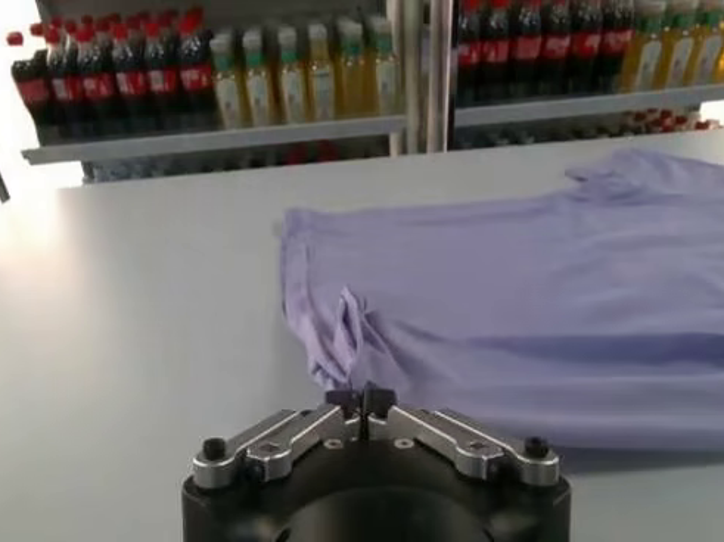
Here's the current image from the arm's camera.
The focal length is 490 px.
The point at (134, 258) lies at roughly 17.6 inches from the camera.
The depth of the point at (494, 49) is 44.5 inches.
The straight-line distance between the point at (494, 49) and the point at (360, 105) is 12.9 inches.
